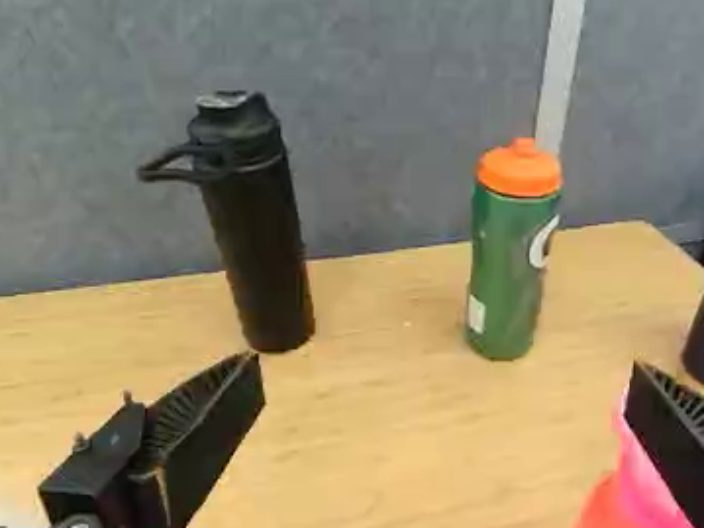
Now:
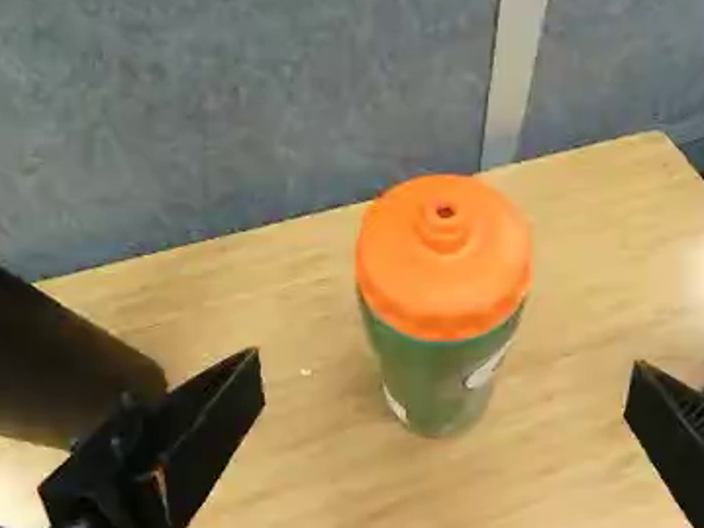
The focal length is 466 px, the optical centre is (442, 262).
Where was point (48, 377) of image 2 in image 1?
[289, 256]
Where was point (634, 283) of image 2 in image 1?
[632, 296]
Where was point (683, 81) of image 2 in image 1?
[658, 196]
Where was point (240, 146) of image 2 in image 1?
[377, 196]
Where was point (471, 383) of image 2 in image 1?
[531, 257]
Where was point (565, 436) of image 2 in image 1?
[588, 367]
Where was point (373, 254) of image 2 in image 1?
[491, 164]
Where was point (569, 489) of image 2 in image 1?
[593, 394]
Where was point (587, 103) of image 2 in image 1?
[593, 202]
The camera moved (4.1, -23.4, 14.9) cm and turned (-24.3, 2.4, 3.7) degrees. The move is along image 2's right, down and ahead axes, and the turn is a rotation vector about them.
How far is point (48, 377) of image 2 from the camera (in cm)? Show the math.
Same point in image 1: (289, 256)
Lens distortion: small
Without the rotation = (289, 256) rotated by (24.3, -2.4, -3.7) degrees = (243, 55)
Disparity in y = 55 - 377 = -322 px
Pixels from centre = 55 - 262 = -207 px
Depth = (focal length * move down - pixels from centre * move ahead) / disparity = (466 * (-23.4) - (-207) * 14.9) / (-322) = (-10904.4 - (-3084.3)) / (-322) = -7820.1 / (-322) = 24.3 cm
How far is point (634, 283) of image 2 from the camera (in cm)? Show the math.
Same point in image 1: (632, 296)
Lens distortion: small
Without the rotation = (632, 296) rotated by (24.3, -2.4, -3.7) degrees = (616, 80)
Disparity in y = 80 - 283 = -203 px
Pixels from centre = 80 - 262 = -182 px
Depth = (focal length * move down - pixels from centre * move ahead) / disparity = (466 * (-23.4) - (-182) * 14.9) / (-203) = (-10904.4 - (-2711.8)) / (-203) = -8192.6 / (-203) = 40.4 cm
